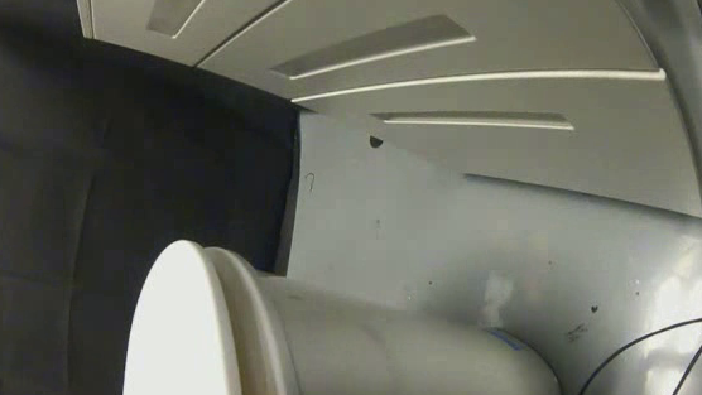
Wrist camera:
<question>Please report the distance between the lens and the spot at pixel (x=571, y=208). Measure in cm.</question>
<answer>41.4 centimetres</answer>
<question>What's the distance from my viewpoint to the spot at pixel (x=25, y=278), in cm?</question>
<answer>72.9 centimetres</answer>
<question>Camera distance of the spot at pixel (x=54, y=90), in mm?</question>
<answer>816 millimetres</answer>
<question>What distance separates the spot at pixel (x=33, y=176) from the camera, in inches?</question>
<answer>30.4 inches</answer>
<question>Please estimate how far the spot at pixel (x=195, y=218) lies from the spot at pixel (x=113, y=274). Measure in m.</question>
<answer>0.273 metres</answer>
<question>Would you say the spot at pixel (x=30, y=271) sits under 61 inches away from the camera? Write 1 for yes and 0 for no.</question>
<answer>1</answer>
